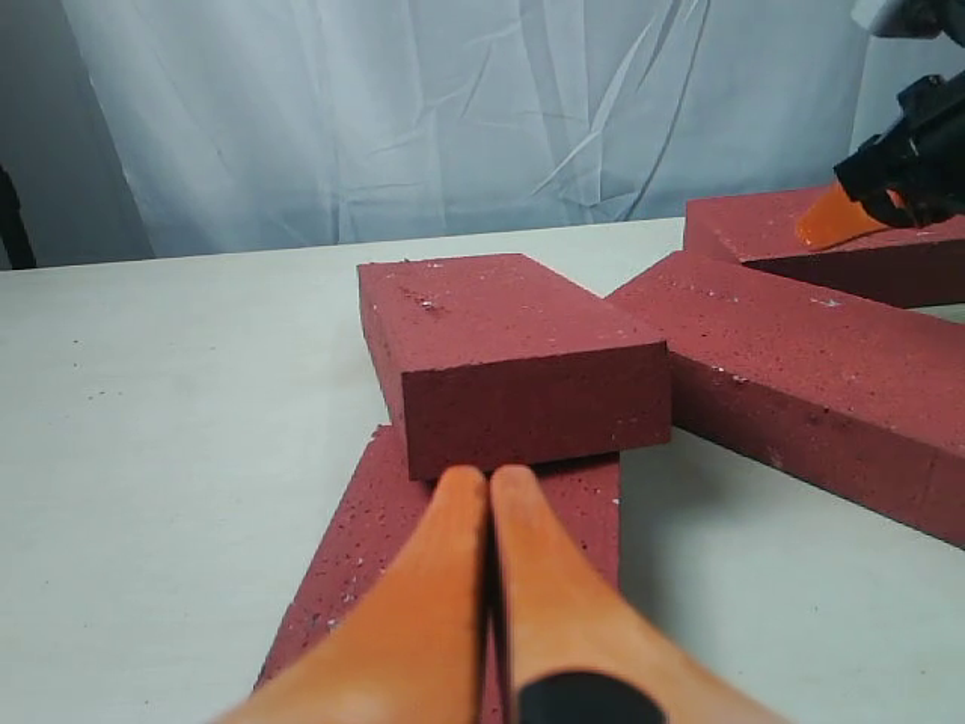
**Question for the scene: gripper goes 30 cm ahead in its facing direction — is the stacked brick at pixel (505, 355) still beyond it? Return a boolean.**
false

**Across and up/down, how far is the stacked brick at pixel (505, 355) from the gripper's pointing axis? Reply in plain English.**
Go 0.8 cm to the right and 3.7 cm down.

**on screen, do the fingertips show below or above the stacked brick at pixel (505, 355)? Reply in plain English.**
The fingertips appear below the stacked brick at pixel (505, 355) in the picture.

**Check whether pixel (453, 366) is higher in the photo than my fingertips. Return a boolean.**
True.

